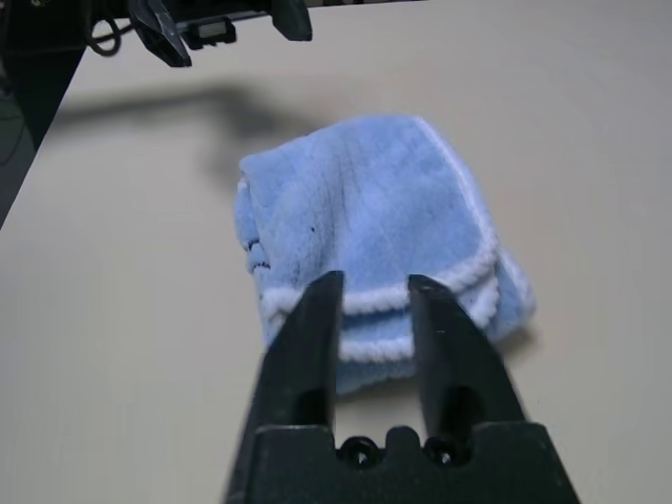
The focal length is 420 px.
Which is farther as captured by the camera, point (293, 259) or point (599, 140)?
point (599, 140)

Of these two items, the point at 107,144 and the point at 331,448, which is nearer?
the point at 331,448

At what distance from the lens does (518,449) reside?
0.205 feet

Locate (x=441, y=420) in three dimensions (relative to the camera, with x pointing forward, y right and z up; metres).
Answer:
(0.081, 0.022, -0.033)

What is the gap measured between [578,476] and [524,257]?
4.44 inches

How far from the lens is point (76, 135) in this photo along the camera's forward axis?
0.334 metres

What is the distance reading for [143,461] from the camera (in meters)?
0.153

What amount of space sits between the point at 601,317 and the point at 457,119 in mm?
209

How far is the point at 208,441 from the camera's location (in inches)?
6.21

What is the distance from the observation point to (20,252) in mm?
234

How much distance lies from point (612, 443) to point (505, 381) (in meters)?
0.117

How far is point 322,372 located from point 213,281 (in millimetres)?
148

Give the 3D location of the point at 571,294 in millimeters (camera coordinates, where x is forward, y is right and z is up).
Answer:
(209, 122, -21)

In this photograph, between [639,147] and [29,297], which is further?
[639,147]

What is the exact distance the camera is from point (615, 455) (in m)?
0.154

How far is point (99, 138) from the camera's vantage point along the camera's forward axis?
0.330 m

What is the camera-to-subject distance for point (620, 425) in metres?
0.161

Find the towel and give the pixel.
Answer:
(357,210)
